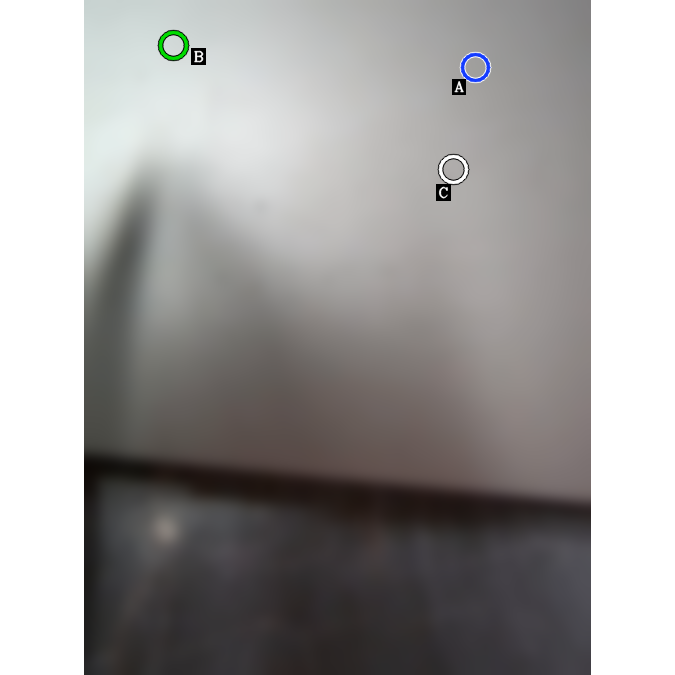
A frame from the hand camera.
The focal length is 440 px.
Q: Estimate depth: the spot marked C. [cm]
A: 8.8
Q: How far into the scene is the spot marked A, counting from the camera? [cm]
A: 9.6
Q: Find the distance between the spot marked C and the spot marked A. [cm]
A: 3.1
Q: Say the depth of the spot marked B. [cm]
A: 11.6
